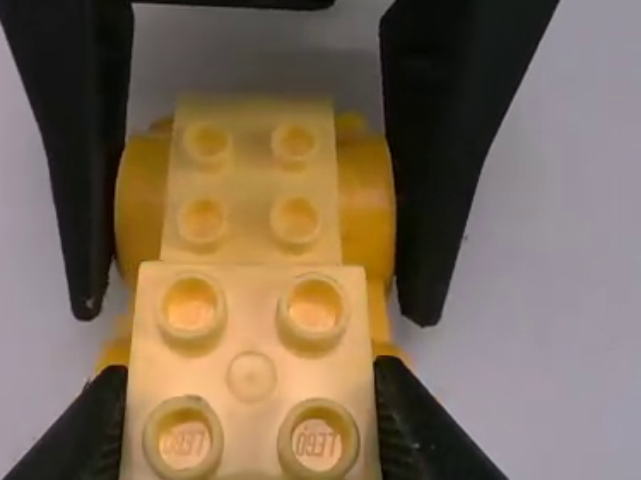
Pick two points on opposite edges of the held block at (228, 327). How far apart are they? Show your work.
Physical size ≈ 3.2 cm
Edges: (132, 327), (371, 327)
Size in the image = 371 − 132 = 239 px
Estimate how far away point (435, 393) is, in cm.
14.1
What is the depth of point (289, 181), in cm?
11.7
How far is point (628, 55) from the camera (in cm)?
18.9
